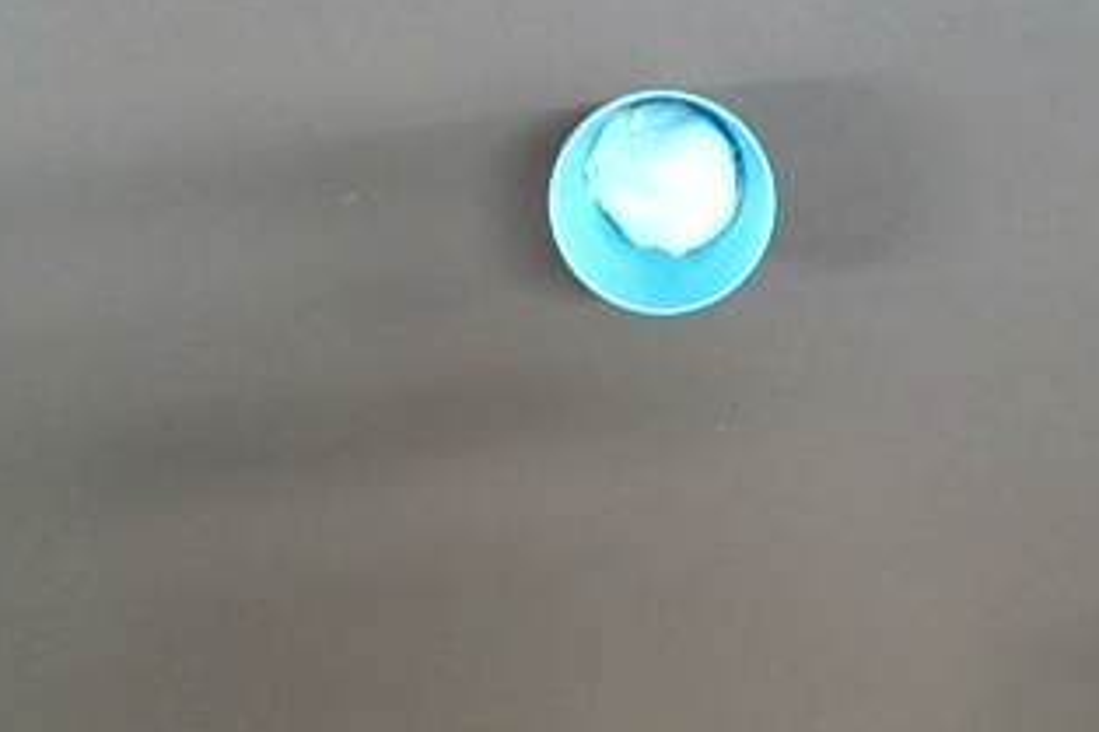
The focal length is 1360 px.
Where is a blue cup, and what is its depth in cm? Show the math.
Position in the image: (649, 281)
Edges: (551, 203), (775, 203)
Size in pixels = 775 − 551 = 224 px
Physical size ≈ 8.5 cm
Distance = focal length × physical size / size in pixels = 1360 × 8.5 / 224 = 51.6 cm
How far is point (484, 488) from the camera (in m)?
0.573
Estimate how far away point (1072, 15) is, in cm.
51.1
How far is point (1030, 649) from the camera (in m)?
0.581
